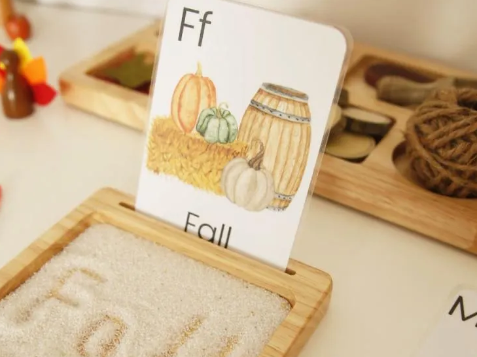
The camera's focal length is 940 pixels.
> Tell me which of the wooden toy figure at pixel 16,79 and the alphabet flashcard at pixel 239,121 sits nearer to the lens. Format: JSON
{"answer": "alphabet flashcard"}
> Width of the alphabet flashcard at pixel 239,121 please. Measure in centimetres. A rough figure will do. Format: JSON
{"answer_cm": 9}
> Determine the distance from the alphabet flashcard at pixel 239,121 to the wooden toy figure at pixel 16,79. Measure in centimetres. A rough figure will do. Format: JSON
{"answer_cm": 20}
